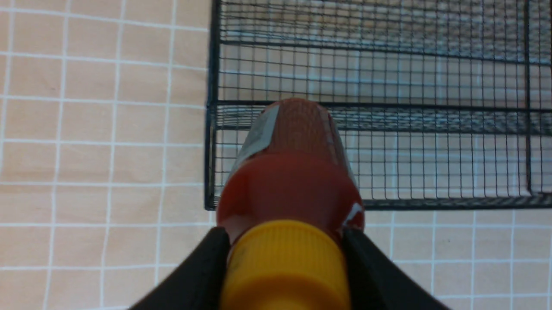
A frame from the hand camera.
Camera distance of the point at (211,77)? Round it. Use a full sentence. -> From where the picture was taken, the point at (211,77) is about 14 inches away.
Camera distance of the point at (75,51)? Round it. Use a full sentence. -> From where the picture was taken, the point at (75,51) is about 15 inches away.
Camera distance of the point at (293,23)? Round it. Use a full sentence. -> From where the picture was taken, the point at (293,23) is about 16 inches away.
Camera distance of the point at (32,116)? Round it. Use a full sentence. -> From where the picture was taken, the point at (32,116) is about 14 inches away.
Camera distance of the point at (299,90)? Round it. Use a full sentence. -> From where the picture was taken, the point at (299,90) is about 16 inches away.
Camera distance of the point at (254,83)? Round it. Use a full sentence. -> From where the picture was taken, the point at (254,83) is about 16 inches away.
